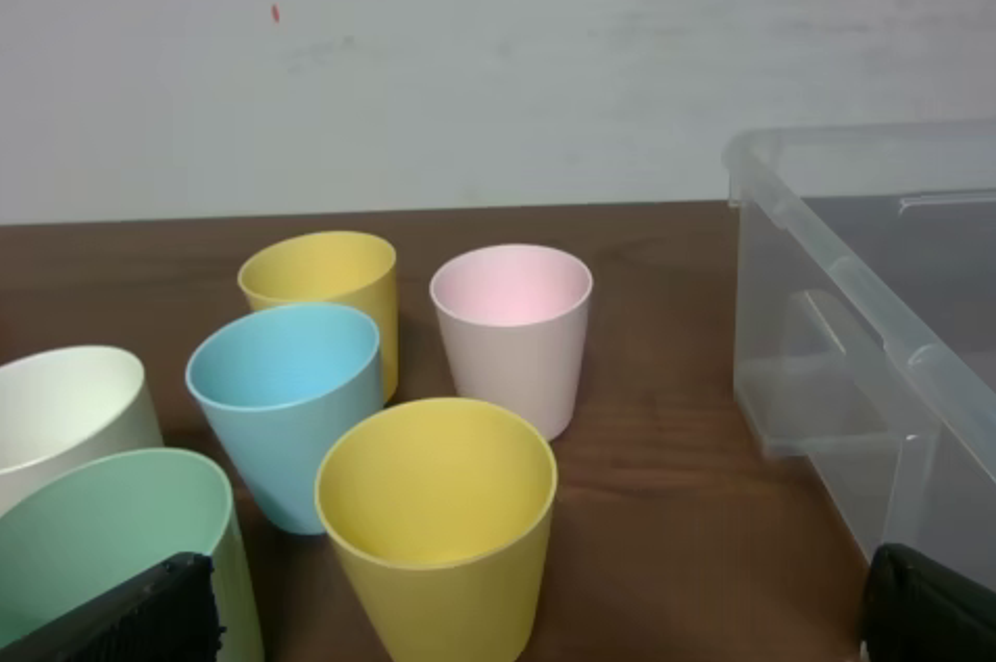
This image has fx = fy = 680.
**Pushing the container at column 963, row 319 rightward: does that bring it nearer the image centre?**
no

**Would the green cup at column 138, row 508 sit on the right once the photo is rotated through 180 degrees?**
yes

**From the camera's angle, does the yellow cup at column 440, row 471 head right if it's pushed at the green cup at column 138, row 508?**
no

